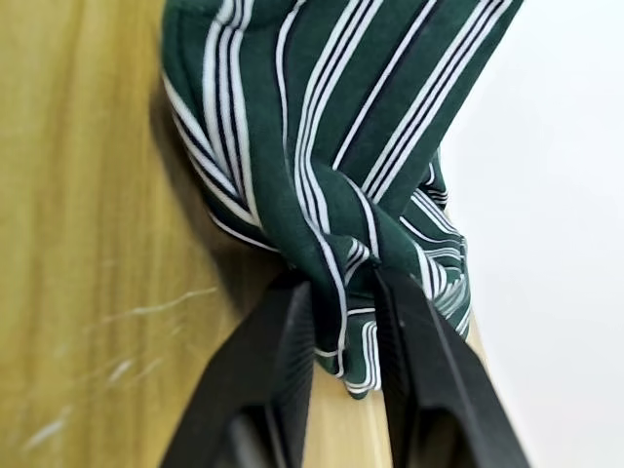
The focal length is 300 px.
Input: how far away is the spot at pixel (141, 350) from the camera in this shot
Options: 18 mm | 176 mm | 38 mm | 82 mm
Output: 82 mm
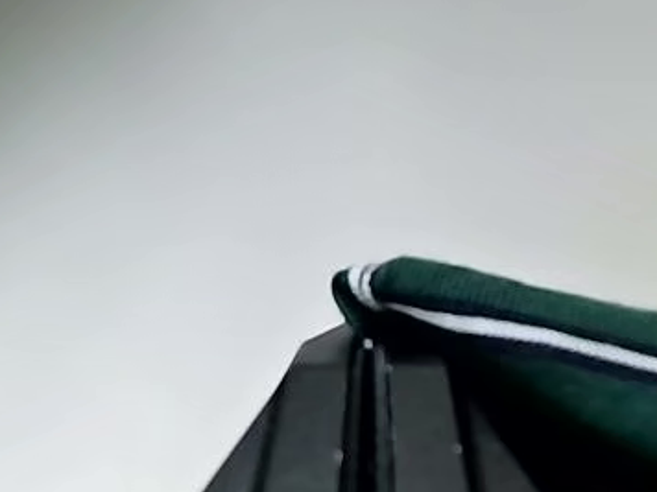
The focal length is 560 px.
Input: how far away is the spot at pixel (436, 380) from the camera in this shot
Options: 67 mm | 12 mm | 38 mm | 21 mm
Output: 67 mm
